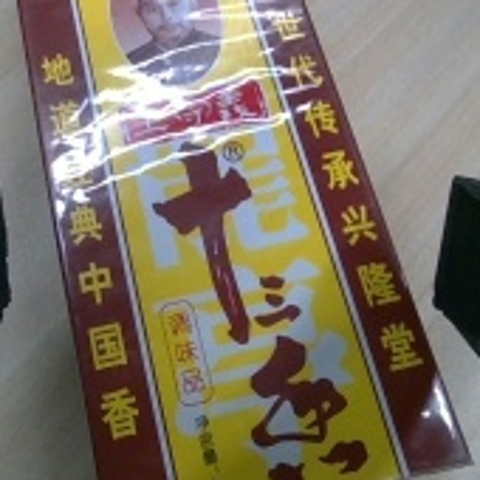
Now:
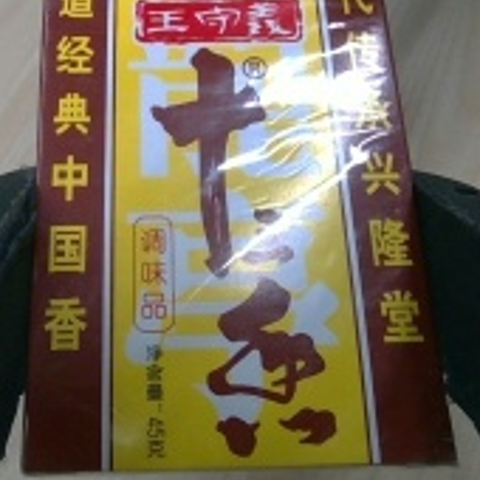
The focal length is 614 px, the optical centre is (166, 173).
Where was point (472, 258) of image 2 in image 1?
on the gripper
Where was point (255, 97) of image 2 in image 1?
moved
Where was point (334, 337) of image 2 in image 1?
moved
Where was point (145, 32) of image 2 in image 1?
moved
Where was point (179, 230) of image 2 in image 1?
moved
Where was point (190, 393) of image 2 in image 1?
moved
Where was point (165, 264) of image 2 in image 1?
moved
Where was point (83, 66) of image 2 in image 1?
moved
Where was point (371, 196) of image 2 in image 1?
moved
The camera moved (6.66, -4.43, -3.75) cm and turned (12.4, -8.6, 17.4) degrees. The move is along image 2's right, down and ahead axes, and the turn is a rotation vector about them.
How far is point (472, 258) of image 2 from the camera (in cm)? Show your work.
Same point in image 1: it moves with the camera, so can't triangulate
Depth by eye ≈ 7.2 cm
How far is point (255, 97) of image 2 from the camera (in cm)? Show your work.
Same point in image 1: it moved, so can't triangulate
Depth by eye ≈ 8.7 cm
